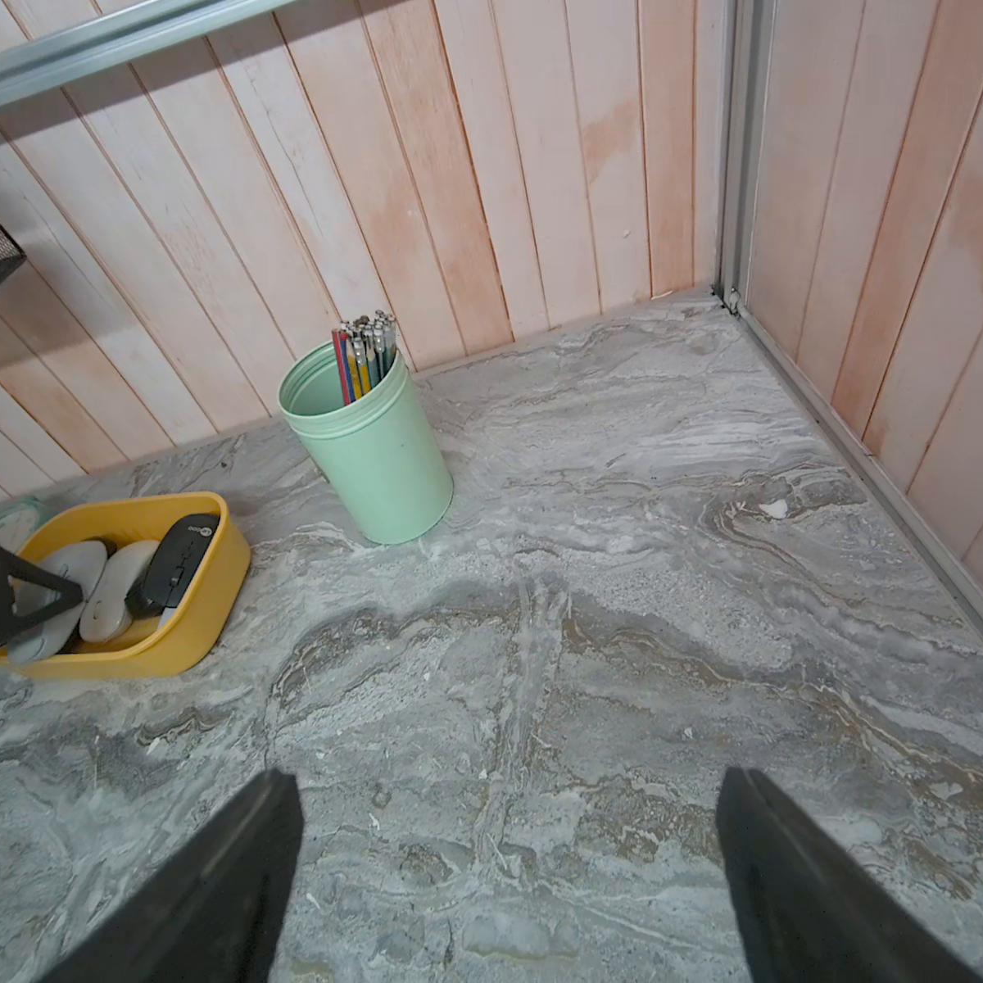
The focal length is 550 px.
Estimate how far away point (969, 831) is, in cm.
31.1
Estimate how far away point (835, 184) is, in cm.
49.9
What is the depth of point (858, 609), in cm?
40.2
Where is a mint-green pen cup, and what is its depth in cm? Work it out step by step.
Location: (373, 448)
Opposite edges: (323, 472), (420, 407)
Apparent size = √((420 - 323)² + (472 - 407)²) = 117 px
Real size ≈ 10.0 cm
Depth = focal length × real size / apparent size = 550 × 10.0 / 117 = 47.0 cm
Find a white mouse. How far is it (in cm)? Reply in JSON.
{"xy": [105, 619], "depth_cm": 52.4}
